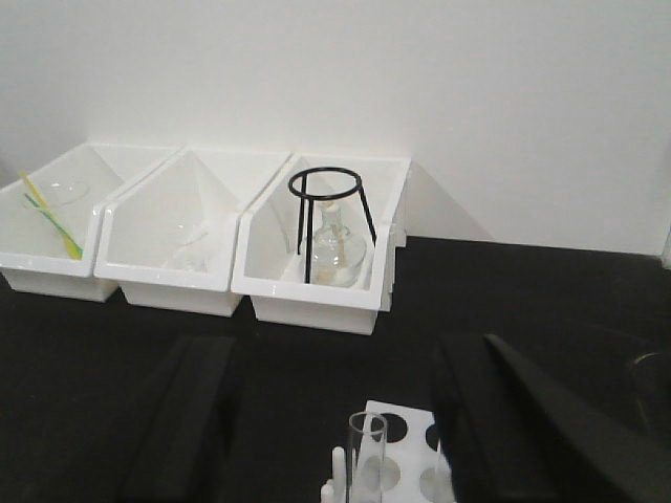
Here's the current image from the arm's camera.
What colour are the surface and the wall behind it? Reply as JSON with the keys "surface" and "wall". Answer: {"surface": "black", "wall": "white"}
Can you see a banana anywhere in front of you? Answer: No
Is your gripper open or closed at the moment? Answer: Open
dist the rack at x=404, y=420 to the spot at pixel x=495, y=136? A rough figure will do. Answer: ~404 millimetres
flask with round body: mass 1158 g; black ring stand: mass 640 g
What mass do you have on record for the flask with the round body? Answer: 1158 g
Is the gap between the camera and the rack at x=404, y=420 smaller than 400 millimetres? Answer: yes
